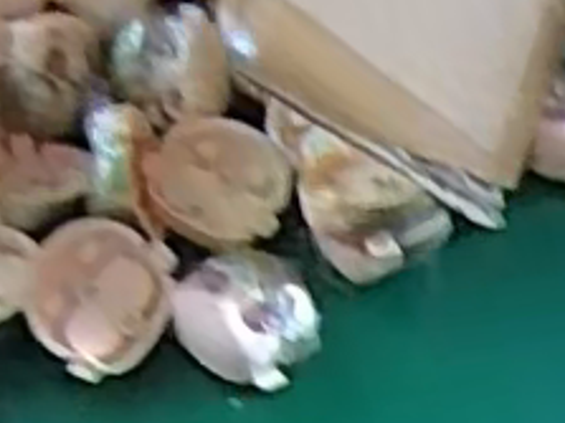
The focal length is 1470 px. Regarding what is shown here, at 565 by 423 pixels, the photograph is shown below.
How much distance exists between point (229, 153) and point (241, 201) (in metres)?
0.018

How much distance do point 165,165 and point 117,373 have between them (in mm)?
84

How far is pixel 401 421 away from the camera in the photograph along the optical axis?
0.494 meters

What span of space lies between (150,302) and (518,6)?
163mm

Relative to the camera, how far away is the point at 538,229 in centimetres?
54.0

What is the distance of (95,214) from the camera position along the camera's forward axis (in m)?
0.497

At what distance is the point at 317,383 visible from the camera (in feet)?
1.624

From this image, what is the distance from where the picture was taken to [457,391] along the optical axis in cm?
50.2

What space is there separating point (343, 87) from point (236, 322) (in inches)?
4.30

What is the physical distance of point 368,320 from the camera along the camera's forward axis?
50.8 centimetres

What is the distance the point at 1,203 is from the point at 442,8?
6.52 inches

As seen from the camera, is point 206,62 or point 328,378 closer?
point 328,378

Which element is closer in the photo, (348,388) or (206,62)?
(348,388)

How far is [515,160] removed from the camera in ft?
1.808

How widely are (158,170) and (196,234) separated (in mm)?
29

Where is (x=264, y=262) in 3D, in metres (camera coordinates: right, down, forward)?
(-0.006, 0.017, 0.501)

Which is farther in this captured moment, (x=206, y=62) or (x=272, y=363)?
(x=206, y=62)

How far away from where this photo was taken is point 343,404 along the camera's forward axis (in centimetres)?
49.2

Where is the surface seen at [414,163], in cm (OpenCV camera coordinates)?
(4.2, -1.5, 47.1)

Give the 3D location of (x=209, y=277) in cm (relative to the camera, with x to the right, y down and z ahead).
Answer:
(-2.5, 2.2, 50.1)

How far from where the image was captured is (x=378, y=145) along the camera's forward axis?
45.7 centimetres
